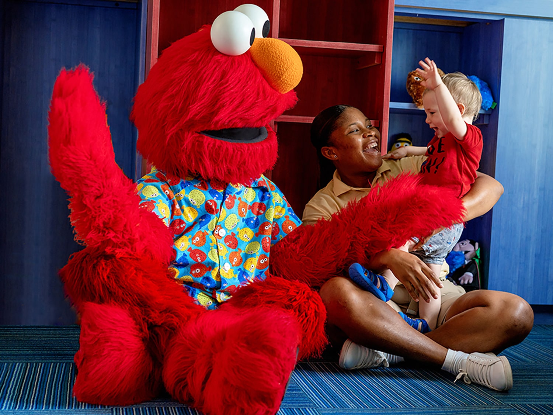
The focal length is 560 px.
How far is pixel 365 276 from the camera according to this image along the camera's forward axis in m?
1.42

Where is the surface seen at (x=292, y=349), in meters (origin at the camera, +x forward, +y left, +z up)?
(1.09, -0.03, -0.27)

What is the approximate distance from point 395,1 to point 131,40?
1.05 m

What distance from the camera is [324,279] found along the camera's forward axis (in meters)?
1.46

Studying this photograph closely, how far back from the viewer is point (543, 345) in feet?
6.36

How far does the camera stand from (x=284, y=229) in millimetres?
1488

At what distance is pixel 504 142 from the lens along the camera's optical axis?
2.23 metres

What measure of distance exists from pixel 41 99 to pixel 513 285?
2.02 m

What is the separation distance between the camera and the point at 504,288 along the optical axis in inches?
88.9

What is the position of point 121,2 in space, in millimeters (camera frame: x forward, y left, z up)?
(2254, 619, 819)

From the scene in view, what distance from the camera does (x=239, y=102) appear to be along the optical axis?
4.29 feet

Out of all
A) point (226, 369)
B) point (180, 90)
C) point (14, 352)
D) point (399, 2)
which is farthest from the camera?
point (399, 2)

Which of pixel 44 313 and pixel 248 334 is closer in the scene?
pixel 248 334

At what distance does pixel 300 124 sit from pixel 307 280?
0.87 metres

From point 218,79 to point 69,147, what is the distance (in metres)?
0.38

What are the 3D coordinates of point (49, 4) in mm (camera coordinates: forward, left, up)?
(2205, 888, 794)

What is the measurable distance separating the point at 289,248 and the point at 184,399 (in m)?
0.47

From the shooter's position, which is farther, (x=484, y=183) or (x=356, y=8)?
(x=356, y=8)

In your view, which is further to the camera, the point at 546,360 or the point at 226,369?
the point at 546,360

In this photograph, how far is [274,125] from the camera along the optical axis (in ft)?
6.28

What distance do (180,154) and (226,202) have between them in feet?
0.56

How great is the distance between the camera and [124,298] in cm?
119

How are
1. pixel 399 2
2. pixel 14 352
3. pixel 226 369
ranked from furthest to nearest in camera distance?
pixel 399 2
pixel 14 352
pixel 226 369
